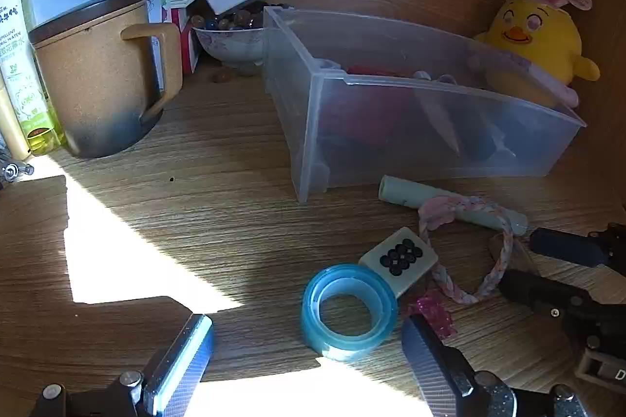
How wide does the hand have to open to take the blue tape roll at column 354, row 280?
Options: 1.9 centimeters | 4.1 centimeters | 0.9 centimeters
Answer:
4.1 centimeters
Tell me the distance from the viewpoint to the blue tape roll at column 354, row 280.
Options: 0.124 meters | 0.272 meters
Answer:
0.124 meters
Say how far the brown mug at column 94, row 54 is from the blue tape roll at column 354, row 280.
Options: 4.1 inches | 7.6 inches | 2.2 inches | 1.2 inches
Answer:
7.6 inches
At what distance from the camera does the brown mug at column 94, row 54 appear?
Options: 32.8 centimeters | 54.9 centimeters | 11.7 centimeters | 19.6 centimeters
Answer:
11.7 centimeters
